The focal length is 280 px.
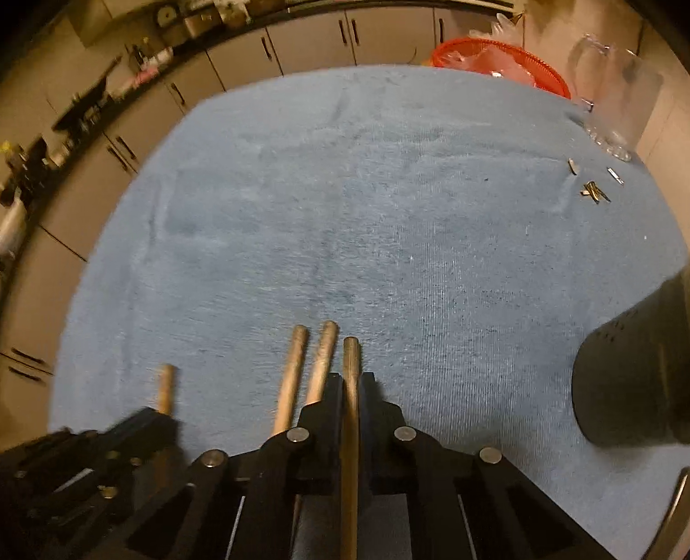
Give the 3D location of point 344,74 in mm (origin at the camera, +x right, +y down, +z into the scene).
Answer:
(-1, -280, 298)

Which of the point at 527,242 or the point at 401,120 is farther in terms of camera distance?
the point at 401,120

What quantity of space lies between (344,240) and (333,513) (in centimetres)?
15.0

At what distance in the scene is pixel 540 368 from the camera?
111 mm

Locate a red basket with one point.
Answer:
[499,63]

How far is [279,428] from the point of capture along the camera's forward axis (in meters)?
0.12

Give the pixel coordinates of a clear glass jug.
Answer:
[612,95]

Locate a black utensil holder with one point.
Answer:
[630, 373]

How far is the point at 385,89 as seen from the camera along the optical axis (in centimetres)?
25.8

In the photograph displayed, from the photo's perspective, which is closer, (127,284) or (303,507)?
(303,507)

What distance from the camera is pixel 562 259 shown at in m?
0.14

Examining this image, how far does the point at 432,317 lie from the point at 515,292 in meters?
0.05

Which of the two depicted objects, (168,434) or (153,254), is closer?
(168,434)

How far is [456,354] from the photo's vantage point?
0.12 meters

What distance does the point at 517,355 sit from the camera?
11.6 centimetres

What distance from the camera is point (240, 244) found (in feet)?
0.58

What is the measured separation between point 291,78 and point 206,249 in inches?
12.34

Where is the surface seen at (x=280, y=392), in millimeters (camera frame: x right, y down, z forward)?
(-33, 56, 127)

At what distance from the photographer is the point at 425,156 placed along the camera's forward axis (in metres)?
0.19

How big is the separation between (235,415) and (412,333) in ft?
0.34

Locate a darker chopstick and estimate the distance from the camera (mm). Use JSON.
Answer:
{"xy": [352, 359], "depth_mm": 126}
